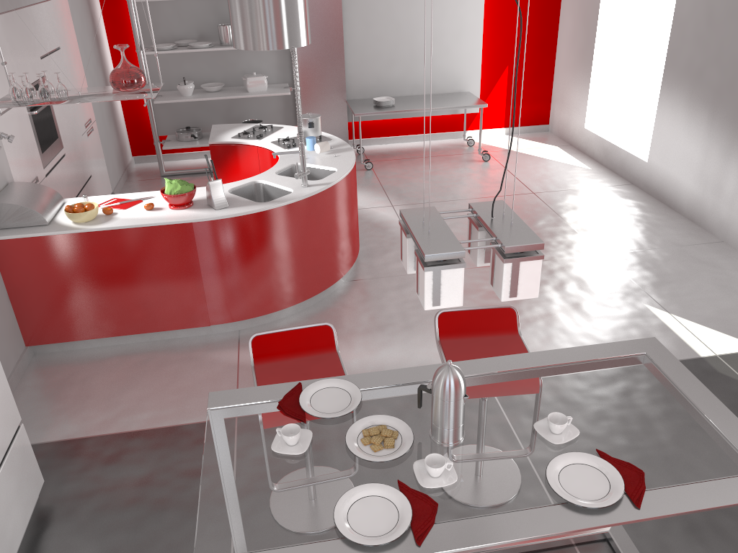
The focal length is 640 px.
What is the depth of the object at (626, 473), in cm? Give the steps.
Opposite edges: (597, 448), (639, 508)
True size: about 21.1 cm
Size in the image = sqrt((639 - 597)^2 + (508 - 448)^2) = 73 px
Distance = focal length * true size / size in the image = 640 * 21.1 / 73 = 185.0 cm
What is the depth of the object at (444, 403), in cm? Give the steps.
Opposite edges: (447, 360), (447, 447)
True size: about 26.6 cm
Size in the image = 447 - 360 = 87 px
Distance = focal length * true size / size in the image = 640 * 26.6 / 87 = 195.7 cm
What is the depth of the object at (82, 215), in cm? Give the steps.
Opposite edges: (65, 215), (98, 205)
True size: about 21.6 cm
Size in the image = sqrt((98 - 65)^2 + (215 - 205)^2) = 34 px
Distance = focal length * true size / size in the image = 640 * 21.6 / 34 = 406.6 cm
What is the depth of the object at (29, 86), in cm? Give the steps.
Opposite edges: (27, 73), (30, 100)
True size: about 16.5 cm
Size in the image = sqrt((30 - 27)^2 + (100 - 73)^2) = 27 px
Distance = focal length * true size / size in the image = 640 * 16.5 / 27 = 391.1 cm
